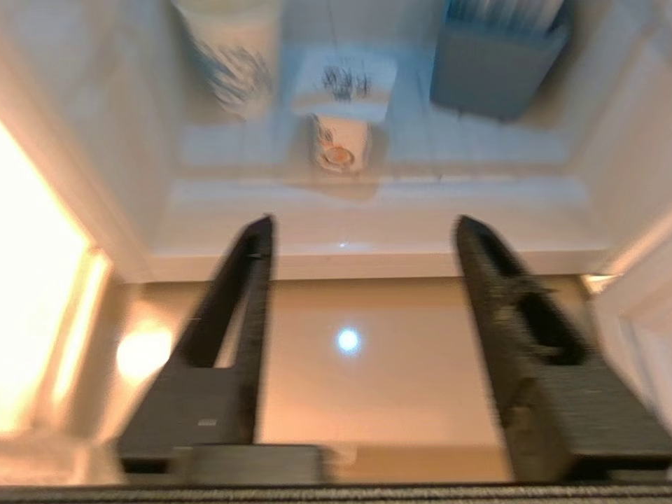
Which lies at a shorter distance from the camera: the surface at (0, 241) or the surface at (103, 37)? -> The surface at (103, 37).
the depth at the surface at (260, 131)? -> 14.2 inches.
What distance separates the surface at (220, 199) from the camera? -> 13.0 inches.
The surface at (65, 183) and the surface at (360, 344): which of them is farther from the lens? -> The surface at (360, 344).
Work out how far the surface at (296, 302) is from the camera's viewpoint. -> 13.4 inches.
